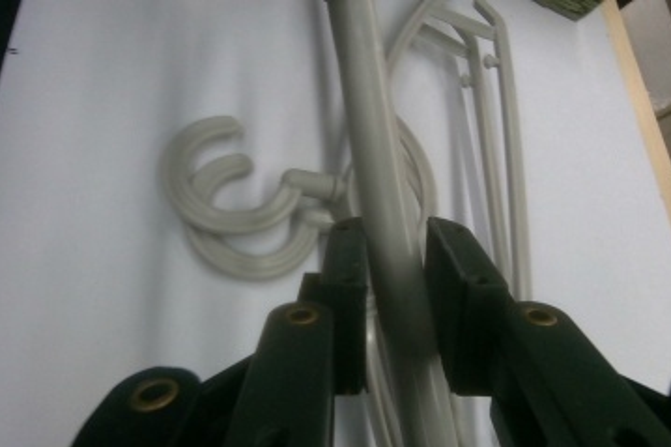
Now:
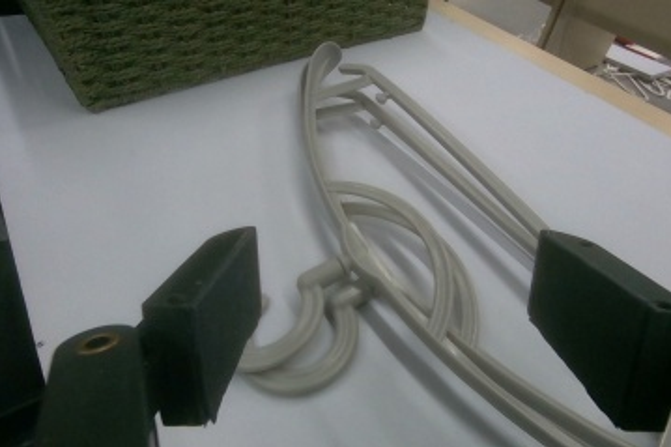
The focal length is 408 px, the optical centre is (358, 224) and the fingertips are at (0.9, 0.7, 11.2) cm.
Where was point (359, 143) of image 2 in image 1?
[437, 87]
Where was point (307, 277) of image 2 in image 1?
[296, 176]
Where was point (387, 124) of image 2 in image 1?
[475, 89]
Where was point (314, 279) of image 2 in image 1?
[301, 182]
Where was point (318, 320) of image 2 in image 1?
[280, 219]
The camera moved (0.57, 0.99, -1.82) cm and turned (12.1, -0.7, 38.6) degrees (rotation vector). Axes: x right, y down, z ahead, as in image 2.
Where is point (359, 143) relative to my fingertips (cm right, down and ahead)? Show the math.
Match in image 1: (437, 87)
Lens distortion: small
Without the rotation = (437, 87) rotated by (-12.1, 0.7, -38.6) degrees = (367, 152)
Parallax in y = 152 - 143 = 9 px, too small to triangulate
Depth ≈ 33.1 cm
Right of the camera = (x - centre x) × depth / focal length = (359 - 358) × 33.1 / 408 = 0.1 cm
Down from the camera = (y - centre y) × depth / focal length = (143 - 224) × 33.1 / 408 = -6.6 cm
From the fingertips = (right, down, depth) - fingertips = (0.1, -6.6, 33.1) - (0.9, 0.7, 11.2) = (-0.8, -7.3, 21.9) cm
Would the fingertips close on that exact spot? no
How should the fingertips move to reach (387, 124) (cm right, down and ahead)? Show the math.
Match in image 1: (475, 89)
Lens distortion: small
Without the rotation = (475, 89) rotated by (-12.1, 0.7, -38.6) degrees = (396, 132)
Parallax in x = 396 - 387 = 9 px, too small to triangulate
Depth ≈ 34.1 cm
Right of the camera = (x - centre x) × depth / focal length = (387 - 358) × 34.1 / 408 = 2.4 cm
Down from the camera = (y - centre y) × depth / focal length = (124 - 224) × 34.1 / 408 = -8.4 cm
From the fingertips = (right, down, depth) - fingertips = (2.4, -8.4, 34.1) - (0.9, 0.7, 11.2) = (1.5, -9.1, 22.9) cm
Would the fingertips close on that exact spot? no
